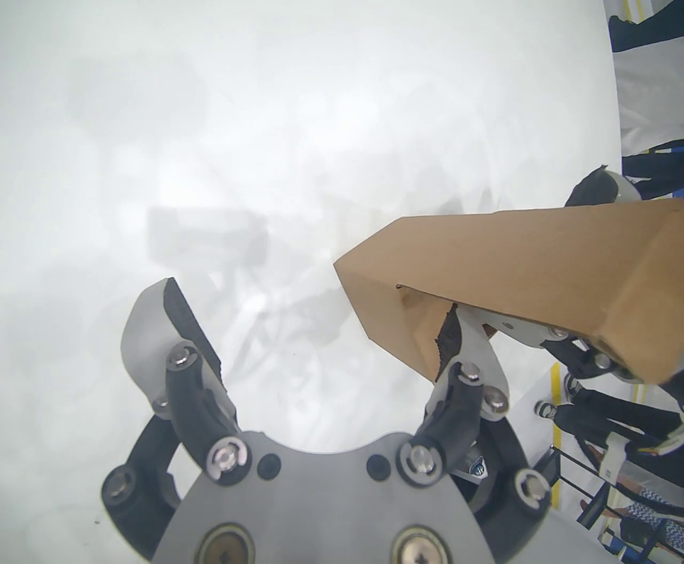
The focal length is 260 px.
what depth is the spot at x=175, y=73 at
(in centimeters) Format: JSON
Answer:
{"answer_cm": 13.3}
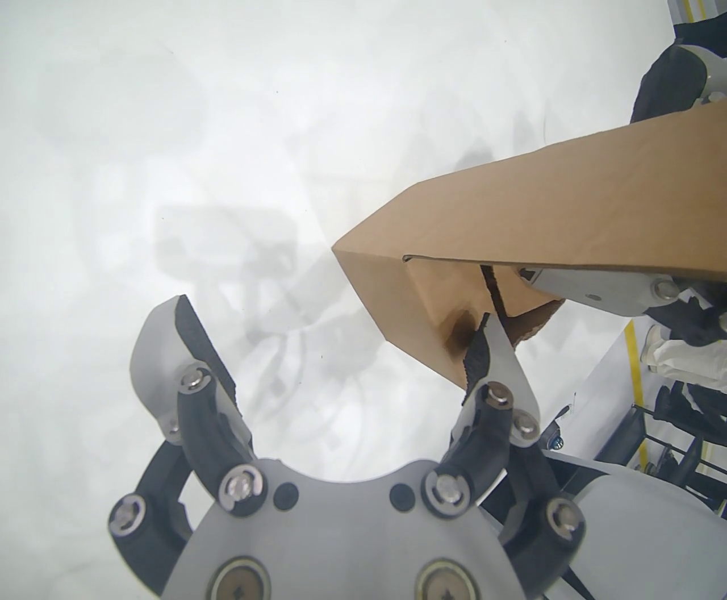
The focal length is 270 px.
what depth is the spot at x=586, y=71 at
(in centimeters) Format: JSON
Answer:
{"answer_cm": 22.3}
